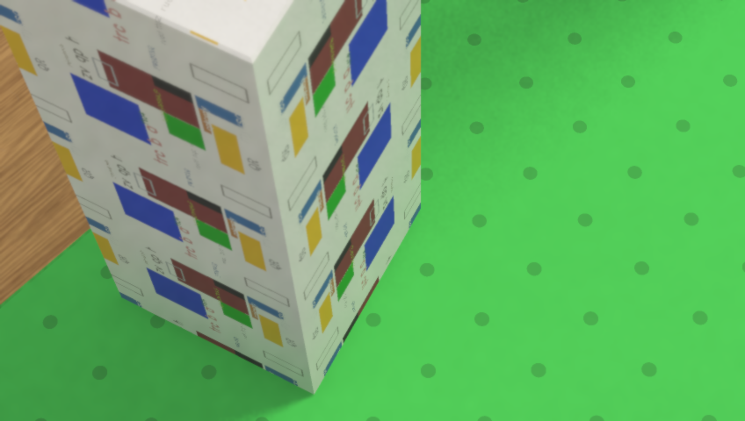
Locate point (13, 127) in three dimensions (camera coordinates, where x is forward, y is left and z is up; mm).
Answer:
(1543, 343, 79)

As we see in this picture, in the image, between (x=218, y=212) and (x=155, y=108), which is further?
(x=218, y=212)

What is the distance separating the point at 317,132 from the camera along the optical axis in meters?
0.39

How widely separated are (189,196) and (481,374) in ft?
0.47

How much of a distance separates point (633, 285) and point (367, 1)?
7.39 inches

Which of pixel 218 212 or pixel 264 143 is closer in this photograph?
pixel 264 143

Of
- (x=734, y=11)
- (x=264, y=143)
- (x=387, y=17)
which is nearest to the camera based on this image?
(x=264, y=143)

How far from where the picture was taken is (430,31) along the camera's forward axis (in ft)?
1.89

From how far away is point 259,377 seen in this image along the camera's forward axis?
523mm

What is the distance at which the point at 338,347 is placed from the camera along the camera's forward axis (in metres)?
0.52

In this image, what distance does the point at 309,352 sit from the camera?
488 millimetres

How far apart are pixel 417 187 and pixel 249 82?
0.19m

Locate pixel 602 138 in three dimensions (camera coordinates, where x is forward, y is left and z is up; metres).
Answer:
(0.557, -0.079, 0.025)

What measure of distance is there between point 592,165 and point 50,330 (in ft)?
0.62

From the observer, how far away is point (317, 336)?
1.602ft

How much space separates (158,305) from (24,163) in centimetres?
104.1

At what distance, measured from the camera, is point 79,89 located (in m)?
0.39

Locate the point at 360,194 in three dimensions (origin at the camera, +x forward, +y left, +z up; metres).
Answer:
(0.461, 0.003, 0.005)

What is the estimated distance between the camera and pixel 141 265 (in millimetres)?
492

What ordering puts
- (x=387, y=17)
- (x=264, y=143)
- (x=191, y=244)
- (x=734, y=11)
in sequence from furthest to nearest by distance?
(x=734, y=11) > (x=191, y=244) > (x=387, y=17) > (x=264, y=143)

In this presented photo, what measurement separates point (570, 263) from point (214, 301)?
12.5cm

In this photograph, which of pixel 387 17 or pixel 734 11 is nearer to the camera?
pixel 387 17

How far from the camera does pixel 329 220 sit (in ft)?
1.45
